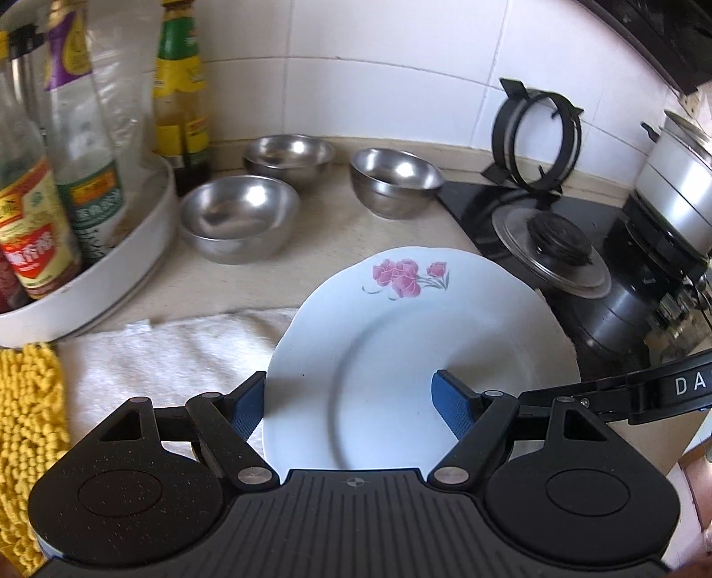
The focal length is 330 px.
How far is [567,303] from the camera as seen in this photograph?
32.3 centimetres

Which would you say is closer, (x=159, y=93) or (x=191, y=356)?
(x=191, y=356)

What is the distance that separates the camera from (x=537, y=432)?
86mm

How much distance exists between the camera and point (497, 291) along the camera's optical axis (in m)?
0.173

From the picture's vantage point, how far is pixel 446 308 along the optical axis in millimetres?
170

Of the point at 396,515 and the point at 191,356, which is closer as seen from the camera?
the point at 396,515

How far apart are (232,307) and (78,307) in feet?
0.450

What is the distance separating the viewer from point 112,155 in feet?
0.650

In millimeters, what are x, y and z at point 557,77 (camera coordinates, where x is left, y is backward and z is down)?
(-367, -436, -419)

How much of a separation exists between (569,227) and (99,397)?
552 millimetres

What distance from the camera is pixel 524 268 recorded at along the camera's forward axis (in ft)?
1.153

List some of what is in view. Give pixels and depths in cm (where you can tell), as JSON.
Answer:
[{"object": "white turntable tray", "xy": [111, 267], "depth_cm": 21.4}, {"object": "yellow chenille mat", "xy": [27, 423]}, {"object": "black gas stove", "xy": [556, 262], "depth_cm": 36.0}, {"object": "steel pot", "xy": [681, 174]}]

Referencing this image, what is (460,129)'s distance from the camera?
1.622ft

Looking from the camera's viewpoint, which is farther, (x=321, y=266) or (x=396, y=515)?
(x=321, y=266)

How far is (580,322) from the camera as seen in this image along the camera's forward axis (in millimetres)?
306

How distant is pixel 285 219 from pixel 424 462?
0.229 metres

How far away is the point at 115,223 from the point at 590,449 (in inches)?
12.84

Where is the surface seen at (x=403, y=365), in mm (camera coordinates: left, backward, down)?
(-21, -160, 31)
